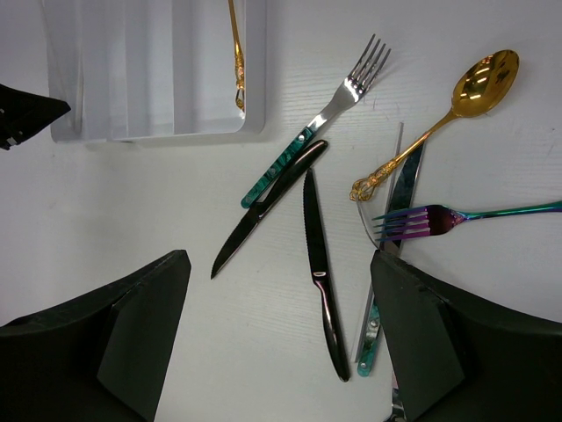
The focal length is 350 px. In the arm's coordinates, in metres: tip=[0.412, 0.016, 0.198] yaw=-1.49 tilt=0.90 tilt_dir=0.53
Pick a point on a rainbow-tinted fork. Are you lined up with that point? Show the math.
Rainbow-tinted fork: at (457, 215)
Spot straight below the gripper: (377, 220)
Error right in the image ≈ 0.061 m
Error up in the image ≈ 0.005 m
Image right, in the arm's axes = (cos(yaw), sin(yaw)) = (cos(-1.49), sin(-1.49)) = (0.081, -0.997)
Image up, in the arm's axes = (-sin(yaw), cos(yaw)) = (0.997, 0.081)
Move = error right × image right + error up × image up = 0.061 × (0.081, -0.997) + 0.005 × (0.997, 0.081) = (0.010, -0.060) m
Goal = tip + move = (0.412, 0.016) + (0.010, -0.060) = (0.422, -0.044) m
Length of the move = √(0.010² + (-0.060)²) = 0.061 m
Lined up (within 0.02 m)? 0.061 ≥ 0.02, so no
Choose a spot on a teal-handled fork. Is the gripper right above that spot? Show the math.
Teal-handled fork: at (316, 123)
Spot straight below the gripper: (377, 220)
Error right in the image ≈ -0.064 m
Error up in the image ≈ 0.091 m
Image right, in the arm's axes = (cos(yaw), sin(yaw)) = (cos(-1.49), sin(-1.49)) = (0.081, -0.997)
Image up, in the arm's axes = (-sin(yaw), cos(yaw)) = (0.997, 0.081)
Move = error right × image right + error up × image up = -0.064 × (0.081, -0.997) + 0.091 × (0.997, 0.081) = (0.086, 0.071) m
Goal = tip + move = (0.412, 0.016) + (0.086, 0.071) = (0.498, 0.087) m
Length of the move = √(0.086² + 0.071²) = 0.112 m
Lined up (within 0.02 m)? 0.112 ≥ 0.02, so no
